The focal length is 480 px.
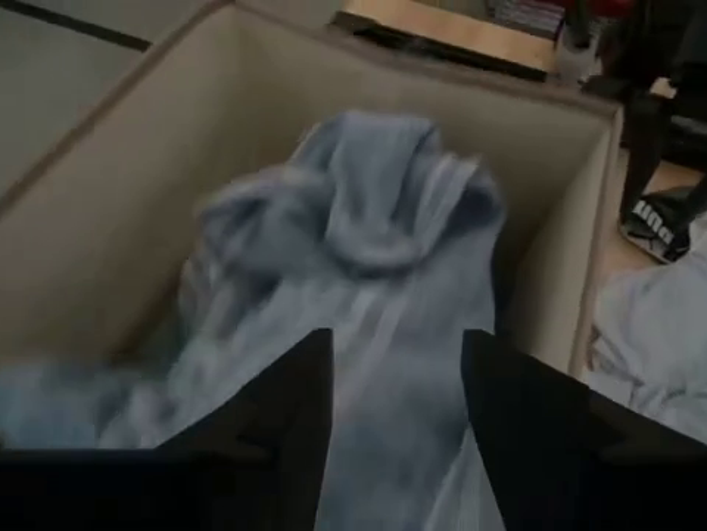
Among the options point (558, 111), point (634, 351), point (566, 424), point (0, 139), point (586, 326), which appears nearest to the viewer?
point (566, 424)

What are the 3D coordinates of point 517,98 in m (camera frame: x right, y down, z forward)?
(0.101, -0.103, 0.294)

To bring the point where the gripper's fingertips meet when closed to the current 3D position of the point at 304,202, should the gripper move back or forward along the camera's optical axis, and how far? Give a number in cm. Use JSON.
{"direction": "forward", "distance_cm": 15.0}

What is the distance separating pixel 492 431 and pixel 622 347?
0.38m

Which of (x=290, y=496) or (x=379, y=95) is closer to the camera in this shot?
(x=290, y=496)

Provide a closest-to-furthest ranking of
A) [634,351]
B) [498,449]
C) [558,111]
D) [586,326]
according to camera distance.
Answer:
[498,449] < [586,326] < [558,111] < [634,351]

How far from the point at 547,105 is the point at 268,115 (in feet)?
0.71

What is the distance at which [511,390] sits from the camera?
0.260 ft

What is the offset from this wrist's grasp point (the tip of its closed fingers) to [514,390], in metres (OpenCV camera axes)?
(0.016, 0.000, -0.031)

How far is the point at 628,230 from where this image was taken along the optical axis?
49.7cm

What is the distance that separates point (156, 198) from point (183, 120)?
59 millimetres

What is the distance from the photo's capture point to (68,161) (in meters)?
0.27

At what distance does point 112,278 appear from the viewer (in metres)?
0.33

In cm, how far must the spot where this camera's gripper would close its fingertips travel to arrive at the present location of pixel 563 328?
16.4

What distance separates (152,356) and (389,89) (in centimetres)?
27.1

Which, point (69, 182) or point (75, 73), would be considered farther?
point (75, 73)

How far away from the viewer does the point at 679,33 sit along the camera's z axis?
0.44 m

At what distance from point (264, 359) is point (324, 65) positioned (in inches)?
8.37

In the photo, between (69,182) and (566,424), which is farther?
(69,182)

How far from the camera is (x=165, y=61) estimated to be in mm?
310

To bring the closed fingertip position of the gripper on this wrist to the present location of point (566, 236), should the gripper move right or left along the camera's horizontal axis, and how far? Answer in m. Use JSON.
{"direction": "right", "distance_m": 0.119}

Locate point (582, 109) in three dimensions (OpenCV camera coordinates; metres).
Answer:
(0.137, -0.093, 0.284)

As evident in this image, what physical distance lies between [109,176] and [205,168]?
0.300 ft

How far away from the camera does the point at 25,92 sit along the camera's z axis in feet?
5.79

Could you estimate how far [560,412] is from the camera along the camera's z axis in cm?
6.7

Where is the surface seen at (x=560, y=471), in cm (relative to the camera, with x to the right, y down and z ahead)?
(2.9, 2.9, 6.5)

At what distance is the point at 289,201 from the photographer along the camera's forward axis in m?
0.26
